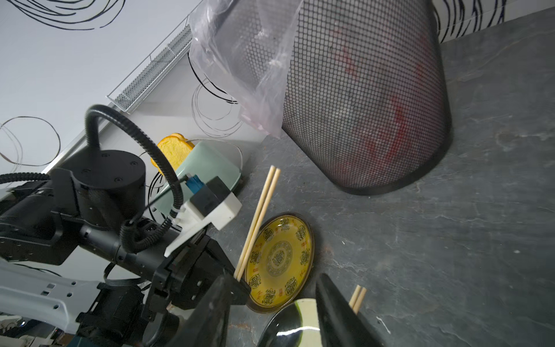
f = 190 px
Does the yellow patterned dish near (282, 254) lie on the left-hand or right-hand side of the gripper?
right
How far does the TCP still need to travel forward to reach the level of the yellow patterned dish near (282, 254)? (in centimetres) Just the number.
16.5
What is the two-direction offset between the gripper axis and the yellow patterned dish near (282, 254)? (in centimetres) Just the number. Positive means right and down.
1.5, 16.4
